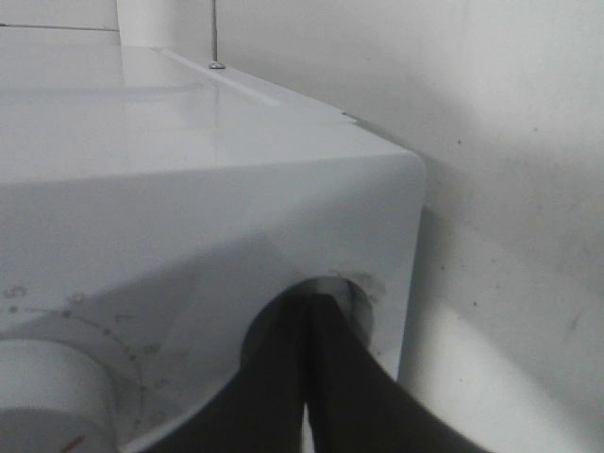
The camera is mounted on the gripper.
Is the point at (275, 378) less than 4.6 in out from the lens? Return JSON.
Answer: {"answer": true}
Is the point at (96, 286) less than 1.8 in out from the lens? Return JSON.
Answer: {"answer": false}
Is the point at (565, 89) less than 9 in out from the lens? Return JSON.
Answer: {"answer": true}
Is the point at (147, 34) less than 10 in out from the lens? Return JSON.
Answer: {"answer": false}
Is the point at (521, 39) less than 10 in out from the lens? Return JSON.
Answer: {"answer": true}
